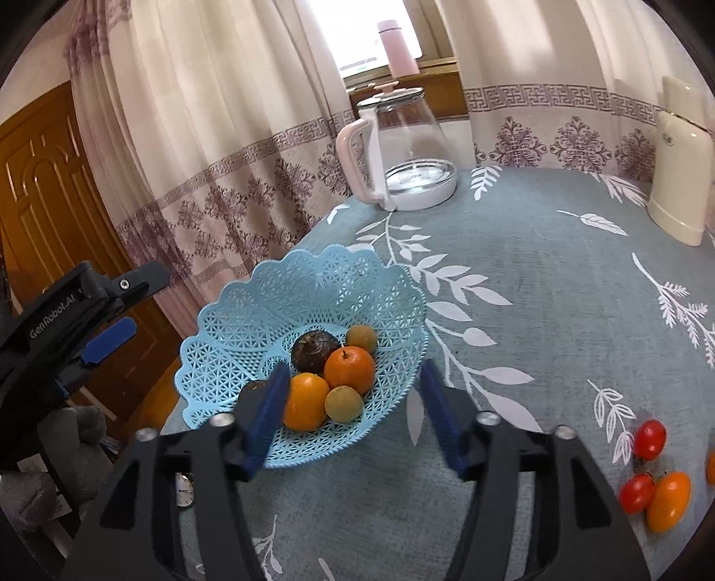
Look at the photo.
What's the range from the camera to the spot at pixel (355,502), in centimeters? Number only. 14.1
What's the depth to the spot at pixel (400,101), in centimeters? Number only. 32.0
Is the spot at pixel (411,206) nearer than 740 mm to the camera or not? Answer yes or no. Yes
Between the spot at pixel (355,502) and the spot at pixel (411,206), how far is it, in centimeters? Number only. 40.2
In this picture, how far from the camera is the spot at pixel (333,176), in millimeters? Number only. 624
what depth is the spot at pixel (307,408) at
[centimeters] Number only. 17.8
